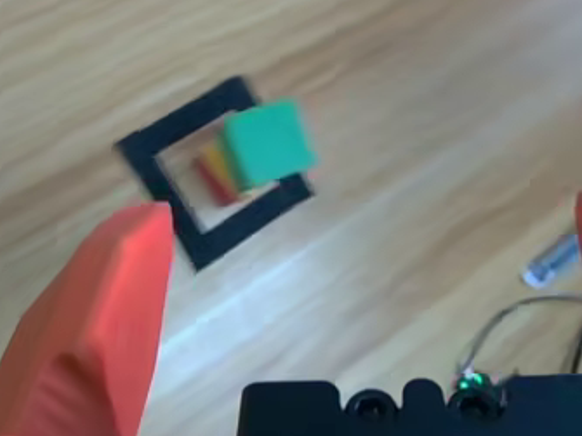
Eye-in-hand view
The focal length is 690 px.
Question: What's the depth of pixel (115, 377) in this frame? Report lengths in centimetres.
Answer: 10.3 centimetres.

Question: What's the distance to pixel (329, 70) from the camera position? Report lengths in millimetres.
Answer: 503 millimetres.

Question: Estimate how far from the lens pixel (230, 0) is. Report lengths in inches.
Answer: 19.2 inches.

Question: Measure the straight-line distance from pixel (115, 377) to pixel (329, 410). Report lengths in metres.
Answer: 0.039 metres.

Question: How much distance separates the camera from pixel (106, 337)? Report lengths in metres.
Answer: 0.100 metres.

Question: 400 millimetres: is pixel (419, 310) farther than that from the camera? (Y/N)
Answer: Y.

